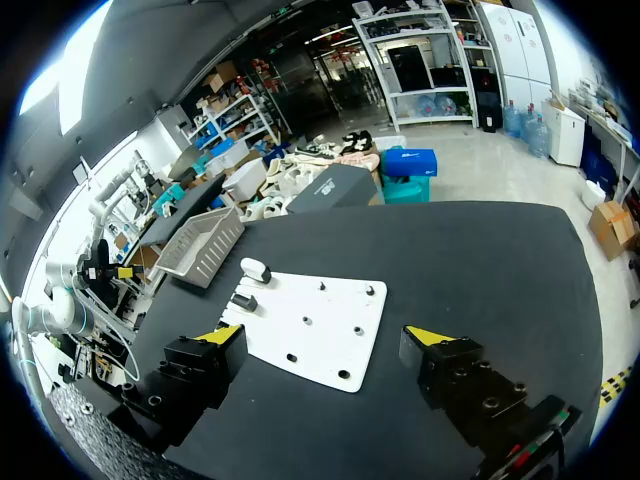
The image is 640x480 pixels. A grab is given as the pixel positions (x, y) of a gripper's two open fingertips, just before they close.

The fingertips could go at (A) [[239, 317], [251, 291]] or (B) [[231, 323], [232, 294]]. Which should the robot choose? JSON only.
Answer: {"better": "A", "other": "misses"}

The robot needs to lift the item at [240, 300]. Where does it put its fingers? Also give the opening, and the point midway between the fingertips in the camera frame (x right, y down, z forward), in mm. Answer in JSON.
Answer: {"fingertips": [[243, 321], [251, 289]], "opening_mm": 68, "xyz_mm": [-140, 98, 360]}

